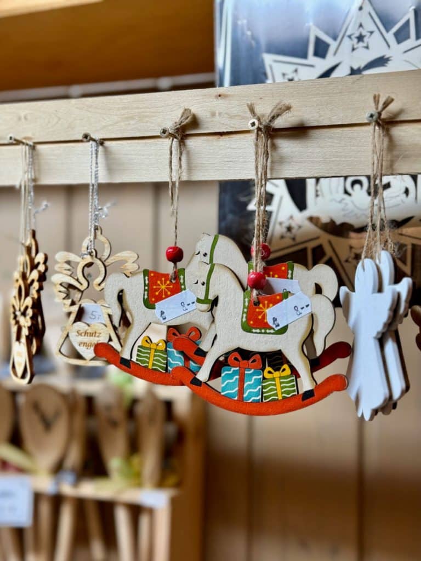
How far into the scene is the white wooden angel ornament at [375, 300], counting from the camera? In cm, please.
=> ~50.7 centimeters
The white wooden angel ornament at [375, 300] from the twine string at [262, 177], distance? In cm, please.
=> ~10.4 centimeters
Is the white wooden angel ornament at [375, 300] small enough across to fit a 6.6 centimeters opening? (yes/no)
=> yes
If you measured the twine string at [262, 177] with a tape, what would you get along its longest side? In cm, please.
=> ~11.9 centimeters
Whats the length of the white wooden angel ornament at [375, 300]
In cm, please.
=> ~18.0 centimeters
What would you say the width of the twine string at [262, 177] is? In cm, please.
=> ~0.7 centimeters
